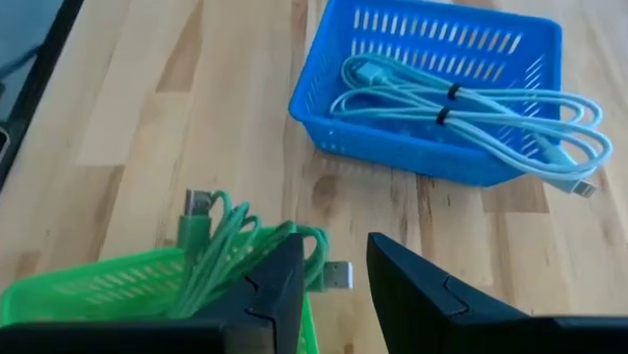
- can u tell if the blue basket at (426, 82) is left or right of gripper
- Right for the blue basket at (426, 82).
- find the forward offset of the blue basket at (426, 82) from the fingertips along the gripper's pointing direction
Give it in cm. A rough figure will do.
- The blue basket at (426, 82): 16cm.
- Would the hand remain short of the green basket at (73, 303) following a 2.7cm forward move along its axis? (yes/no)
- yes
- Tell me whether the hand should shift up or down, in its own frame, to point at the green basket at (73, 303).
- Move the gripper down.
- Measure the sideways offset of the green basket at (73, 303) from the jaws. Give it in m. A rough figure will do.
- My estimate is 0.15m left.
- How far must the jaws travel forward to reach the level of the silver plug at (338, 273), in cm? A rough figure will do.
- Still 3cm.
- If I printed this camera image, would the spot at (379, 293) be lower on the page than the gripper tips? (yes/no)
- Yes.
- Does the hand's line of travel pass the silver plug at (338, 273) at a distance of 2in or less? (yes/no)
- yes
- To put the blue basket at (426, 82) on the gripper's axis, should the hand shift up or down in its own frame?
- Shift up.
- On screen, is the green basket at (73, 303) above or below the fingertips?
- In the shot, the green basket at (73, 303) is below the fingertips.
